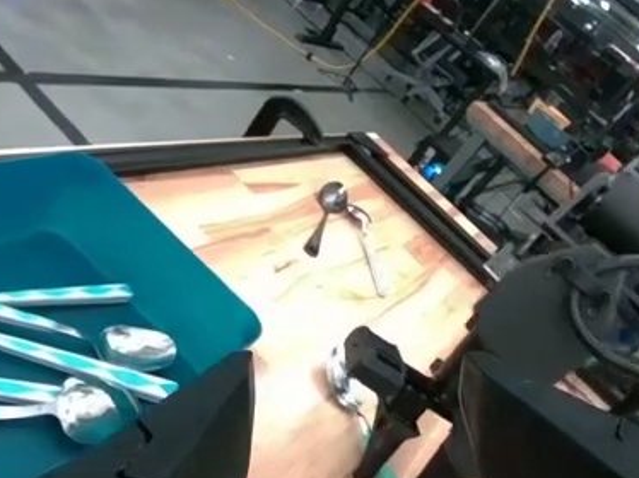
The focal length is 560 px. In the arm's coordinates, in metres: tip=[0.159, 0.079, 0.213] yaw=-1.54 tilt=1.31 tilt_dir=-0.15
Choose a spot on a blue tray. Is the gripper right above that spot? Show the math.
Blue tray: pixel (35, 222)
Spot straight below the gripper: below the image
Offset right in the image ≈ -0.102 m
Offset up in the image ≈ 0.262 m
Image right, in the arm's axes = (cos(yaw), sin(yaw)) = (cos(-1.54), sin(-1.54)) = (0.031, -1.000)
Image up, in the arm's axes = (-sin(yaw), cos(yaw)) = (1.000, 0.031)
Move = offset right * image right + offset up * image up = -0.102 * (0.031, -1.000) + 0.262 * (1.000, 0.031) = (0.259, 0.110) m
Target = tip + move = (0.159, 0.079) + (0.259, 0.110) = (0.418, 0.189) m
Distance to move = sqrt(0.259^2 + 0.110^2) = 0.281 m
Lined up (within 0.02 m)? 0.281 >= 0.02, so no
